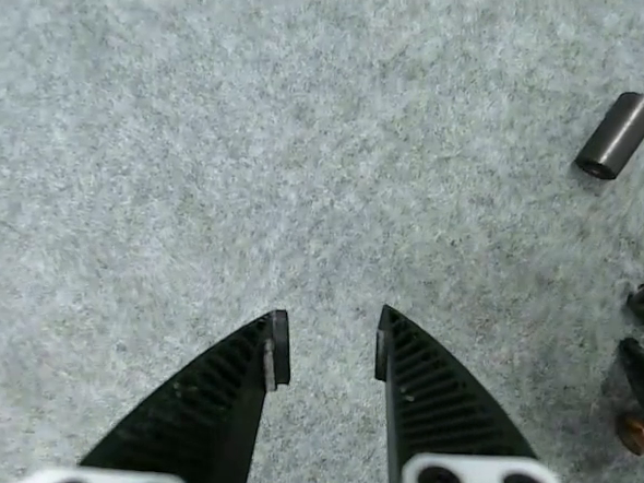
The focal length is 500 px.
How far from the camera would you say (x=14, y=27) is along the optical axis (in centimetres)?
19.6

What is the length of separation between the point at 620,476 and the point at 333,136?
205mm

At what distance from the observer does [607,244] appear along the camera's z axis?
22.3 cm

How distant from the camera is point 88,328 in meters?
0.21

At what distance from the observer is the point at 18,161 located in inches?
7.94

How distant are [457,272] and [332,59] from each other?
0.11 meters

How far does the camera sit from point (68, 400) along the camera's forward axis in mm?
213

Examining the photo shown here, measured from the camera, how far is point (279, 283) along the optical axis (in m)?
0.21

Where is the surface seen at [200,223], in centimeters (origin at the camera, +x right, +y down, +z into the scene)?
(-5.2, -0.8, 21.0)

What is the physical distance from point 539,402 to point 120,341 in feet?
0.62

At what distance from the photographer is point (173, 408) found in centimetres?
9.4

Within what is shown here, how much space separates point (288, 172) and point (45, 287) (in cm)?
11.4

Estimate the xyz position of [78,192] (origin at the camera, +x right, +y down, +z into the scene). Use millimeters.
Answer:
(-102, -20, 205)

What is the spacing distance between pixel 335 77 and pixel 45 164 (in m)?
0.13

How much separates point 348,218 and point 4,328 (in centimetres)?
15.4

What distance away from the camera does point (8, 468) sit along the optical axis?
8.42 inches

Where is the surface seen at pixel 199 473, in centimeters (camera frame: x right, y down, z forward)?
(-2.0, 3.7, 8.0)

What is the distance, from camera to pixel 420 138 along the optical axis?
0.21m
